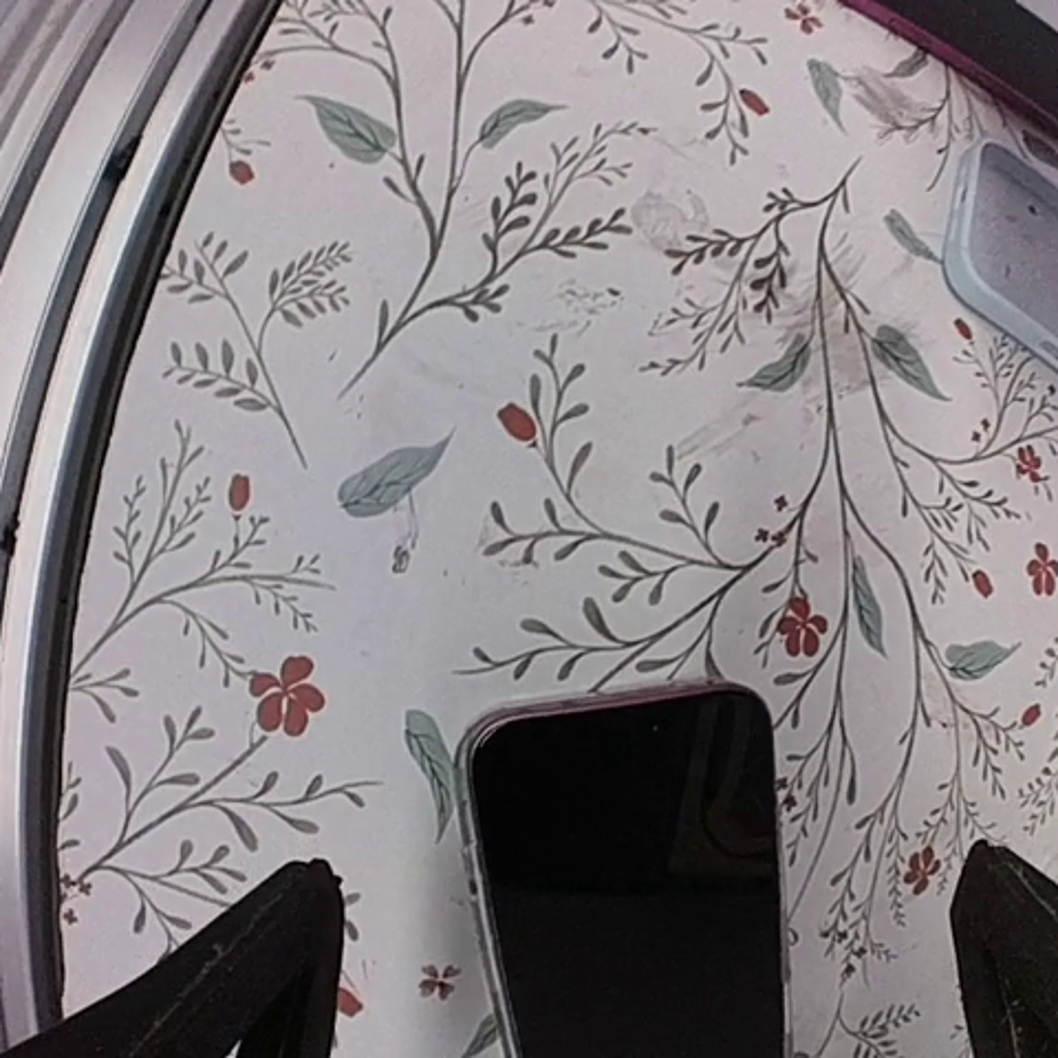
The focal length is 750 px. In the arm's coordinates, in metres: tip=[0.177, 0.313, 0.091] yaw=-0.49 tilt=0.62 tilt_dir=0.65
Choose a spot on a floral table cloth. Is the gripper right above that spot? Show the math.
Floral table cloth: pixel (560, 369)
Going straight down, the gripper lands at: (557, 799)
Offset right in the picture ≈ 0.006 m
Offset up in the picture ≈ 0.102 m
Picture right, in the arm's axes = (cos(yaw), sin(yaw)) = (cos(-0.49), sin(-0.49)) = (0.882, -0.471)
Picture up, in the arm's axes = (-sin(yaw), cos(yaw)) = (0.471, 0.882)
Move = offset right × picture right + offset up × picture up = 0.006 × (0.882, -0.471) + 0.102 × (0.471, 0.882) = (0.053, 0.087) m
New position = tip + move = (0.177, 0.313) + (0.053, 0.087) = (0.230, 0.400) m
Distance to move = √(0.053² + 0.087²) = 0.102 m
Lined up (within 0.02 m)? 0.102 ≥ 0.02, so no
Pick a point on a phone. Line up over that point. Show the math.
Phone: pixel (620, 832)
Going straight down, the gripper lands at: (557, 799)
Offset right in the picture ≈ 0.015 m
Offset up in the picture ≈ -0.009 m
Picture right, in the arm's axes = (cos(yaw), sin(yaw)) = (cos(-0.49), sin(-0.49)) = (0.882, -0.471)
Picture up, in the arm's axes = (-sin(yaw), cos(yaw)) = (0.471, 0.882)
Move = offset right × picture right + offset up × picture up = 0.015 × (0.882, -0.471) + (-0.009) × (0.471, 0.882) = (0.009, -0.015) m
New position = tip + move = (0.177, 0.313) + (0.009, -0.015) = (0.186, 0.298) m
Distance to move = √(0.009² + (-0.015)²) = 0.017 m
Lined up before the move (within 0.02 m)? 0.017 < 0.02, so yes
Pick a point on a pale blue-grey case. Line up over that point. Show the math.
Pale blue-grey case: pixel (1037, 265)
Going straight down, the gripper lands at: (557, 799)
Offset right in the picture ≈ 0.176 m
Offset up in the picture ≈ 0.159 m
Picture right, in the arm's axes = (cos(yaw), sin(yaw)) = (cos(-0.49), sin(-0.49)) = (0.882, -0.471)
Picture up, in the arm's axes = (-sin(yaw), cos(yaw)) = (0.471, 0.882)
Move = offset right × picture right + offset up × picture up = 0.176 × (0.882, -0.471) + 0.159 × (0.471, 0.882) = (0.230, 0.057) m
New position = tip + move = (0.177, 0.313) + (0.230, 0.057) = (0.407, 0.370) m
Distance to move = √(0.230² + 0.057²) = 0.237 m
Lined up before the move (within 0.02 m)? 0.237 ≥ 0.02, so no
